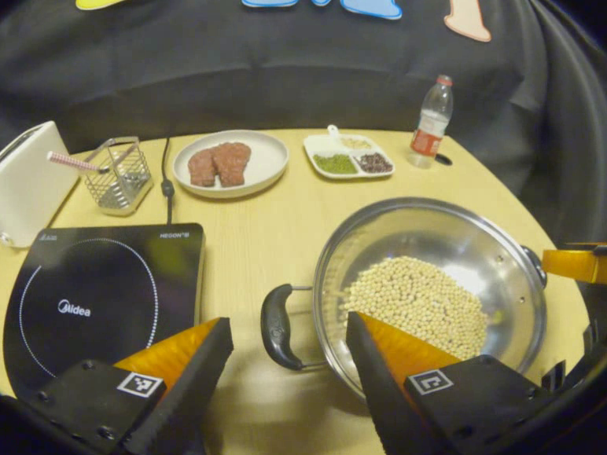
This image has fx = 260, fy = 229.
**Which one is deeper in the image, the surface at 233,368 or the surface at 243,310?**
The surface at 243,310

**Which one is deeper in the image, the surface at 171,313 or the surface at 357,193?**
The surface at 357,193

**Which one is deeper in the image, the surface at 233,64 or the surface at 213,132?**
The surface at 213,132

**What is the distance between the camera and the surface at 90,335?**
About 15.6 cm

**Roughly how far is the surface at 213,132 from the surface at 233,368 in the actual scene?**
About 57.6 cm

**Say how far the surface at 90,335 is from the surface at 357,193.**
About 44.1 cm

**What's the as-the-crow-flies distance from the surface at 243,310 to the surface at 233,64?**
About 54.2 cm

